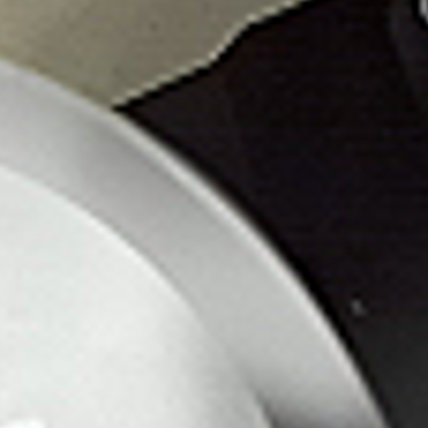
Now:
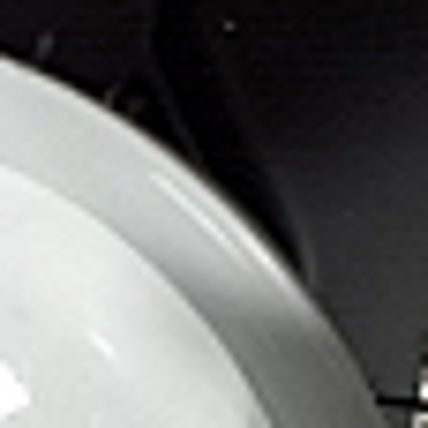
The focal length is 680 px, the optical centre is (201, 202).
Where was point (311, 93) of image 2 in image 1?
out of view
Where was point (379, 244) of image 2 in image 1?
out of view
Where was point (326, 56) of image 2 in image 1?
out of view
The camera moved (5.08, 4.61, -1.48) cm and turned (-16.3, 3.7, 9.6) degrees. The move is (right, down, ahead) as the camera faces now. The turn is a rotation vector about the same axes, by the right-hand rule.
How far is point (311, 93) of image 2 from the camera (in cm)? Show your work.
In image 1: out of view, so can't triangulate
Depth ≈ 41.7 cm
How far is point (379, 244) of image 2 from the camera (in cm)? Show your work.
In image 1: out of view, so can't triangulate
Depth ≈ 40.6 cm
